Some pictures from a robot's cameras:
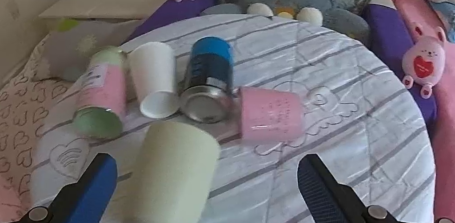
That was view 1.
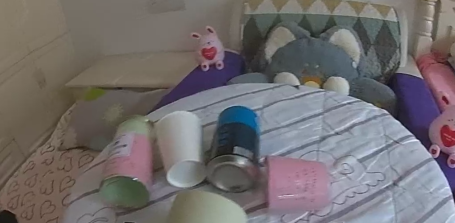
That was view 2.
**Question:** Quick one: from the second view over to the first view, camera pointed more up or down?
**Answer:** down

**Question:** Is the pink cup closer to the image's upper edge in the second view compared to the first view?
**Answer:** no

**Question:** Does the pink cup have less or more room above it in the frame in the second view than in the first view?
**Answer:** more

